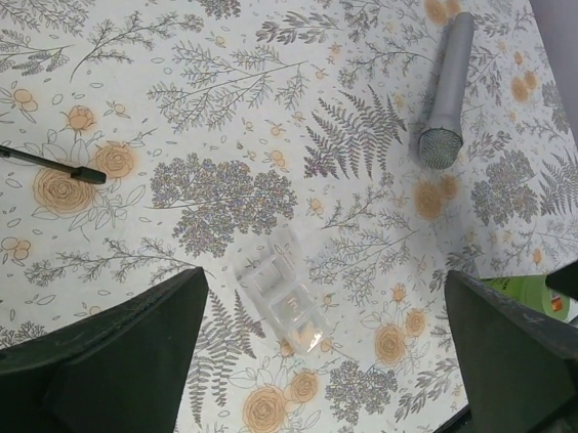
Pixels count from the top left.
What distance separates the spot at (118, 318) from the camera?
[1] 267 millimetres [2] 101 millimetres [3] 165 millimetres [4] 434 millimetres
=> [2]
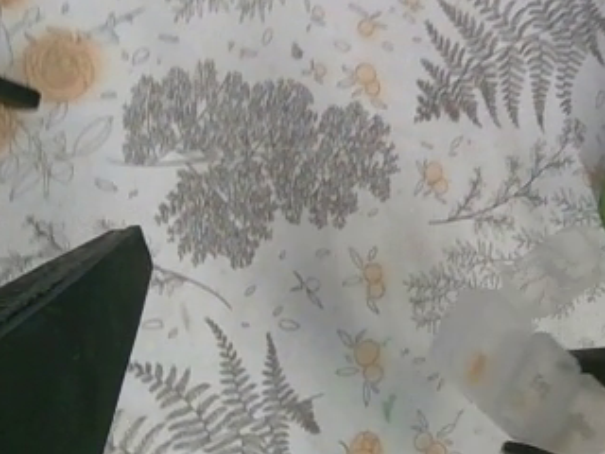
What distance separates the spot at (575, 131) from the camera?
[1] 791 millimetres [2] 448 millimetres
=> [2]
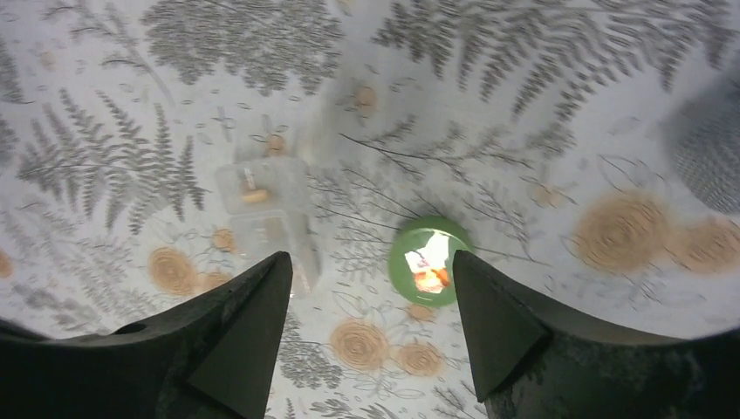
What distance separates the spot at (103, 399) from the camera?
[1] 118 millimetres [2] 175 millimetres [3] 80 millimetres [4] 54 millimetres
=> [4]
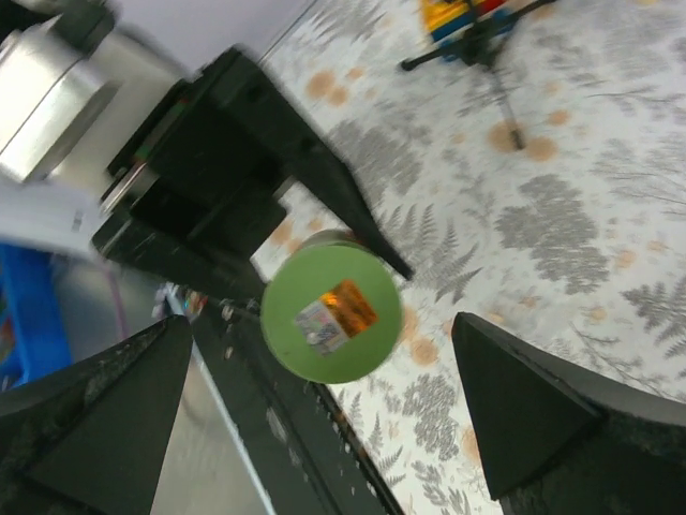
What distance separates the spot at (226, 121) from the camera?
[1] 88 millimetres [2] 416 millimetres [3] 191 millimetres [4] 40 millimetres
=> [3]
